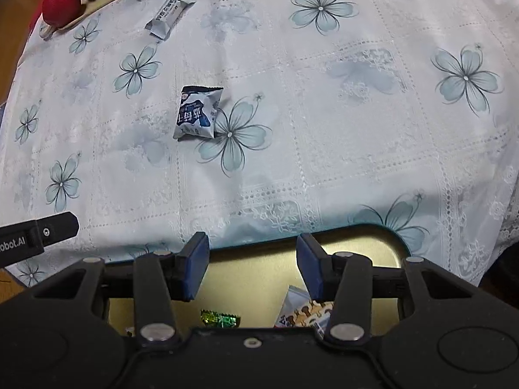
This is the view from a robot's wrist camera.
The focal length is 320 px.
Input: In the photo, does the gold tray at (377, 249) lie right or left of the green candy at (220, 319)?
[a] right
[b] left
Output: a
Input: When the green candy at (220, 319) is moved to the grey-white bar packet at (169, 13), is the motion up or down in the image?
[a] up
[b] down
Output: a
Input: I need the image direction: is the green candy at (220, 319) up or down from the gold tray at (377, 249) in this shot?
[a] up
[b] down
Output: b
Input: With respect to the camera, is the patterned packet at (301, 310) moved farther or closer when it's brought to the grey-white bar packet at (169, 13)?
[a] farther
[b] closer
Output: a
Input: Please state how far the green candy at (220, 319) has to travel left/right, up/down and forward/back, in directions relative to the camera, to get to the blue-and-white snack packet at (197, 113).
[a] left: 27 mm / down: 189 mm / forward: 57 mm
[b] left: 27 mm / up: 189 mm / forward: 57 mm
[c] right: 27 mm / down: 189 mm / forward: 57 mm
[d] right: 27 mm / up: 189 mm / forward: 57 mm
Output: b
